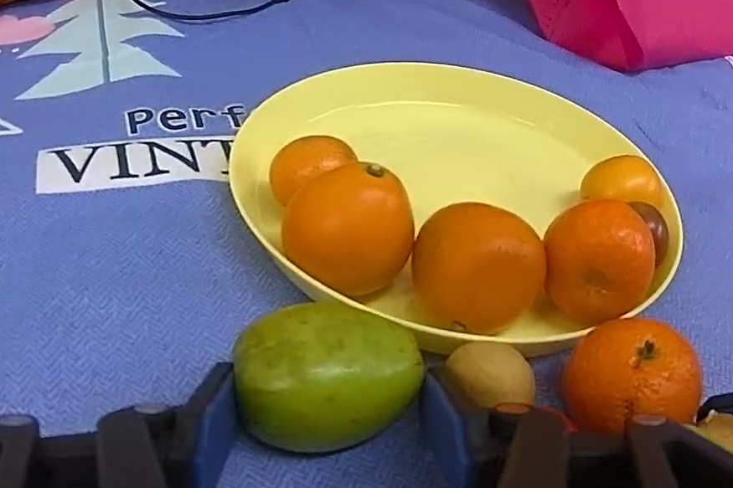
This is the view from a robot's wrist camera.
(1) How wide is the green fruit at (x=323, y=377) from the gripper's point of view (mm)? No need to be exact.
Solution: 45 mm
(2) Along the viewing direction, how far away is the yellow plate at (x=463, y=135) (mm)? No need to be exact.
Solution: 296 mm
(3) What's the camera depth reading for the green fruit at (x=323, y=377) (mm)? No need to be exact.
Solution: 140 mm
